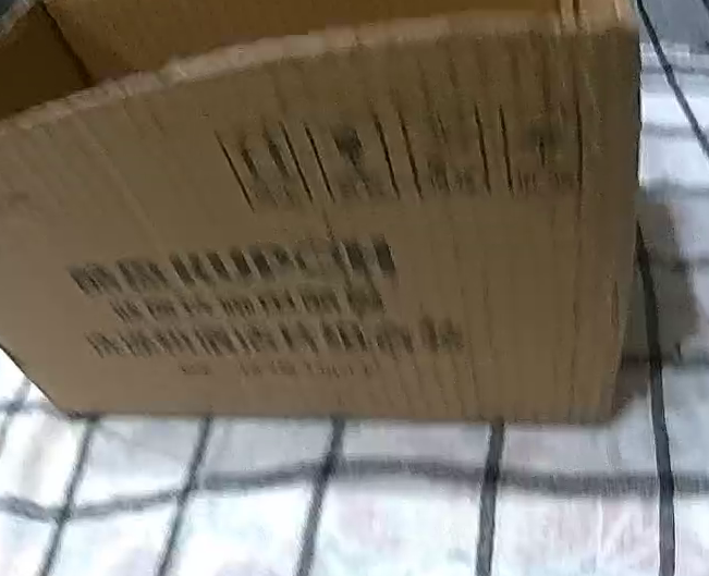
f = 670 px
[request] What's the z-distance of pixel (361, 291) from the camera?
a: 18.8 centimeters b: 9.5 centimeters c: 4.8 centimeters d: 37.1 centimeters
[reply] a
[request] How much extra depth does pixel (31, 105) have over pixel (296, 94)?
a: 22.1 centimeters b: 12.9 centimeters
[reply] b
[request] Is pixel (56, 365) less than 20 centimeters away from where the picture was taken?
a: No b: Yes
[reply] a
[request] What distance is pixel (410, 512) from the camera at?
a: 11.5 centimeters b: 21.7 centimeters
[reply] b
